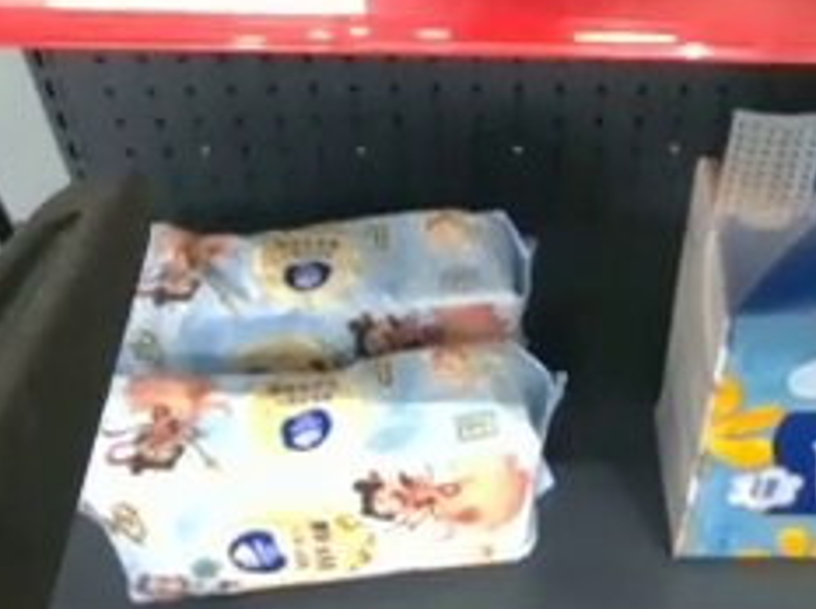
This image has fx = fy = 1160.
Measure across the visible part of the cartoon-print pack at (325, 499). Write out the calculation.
Physical size ≈ 10.4 cm
Opposite edges: (313, 372), (333, 578)
Size in pixels = √((333 - 313)² + (578 - 372)²) = 207 px
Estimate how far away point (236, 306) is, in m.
0.592
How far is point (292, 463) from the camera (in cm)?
52.6
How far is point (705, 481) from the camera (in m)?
0.539
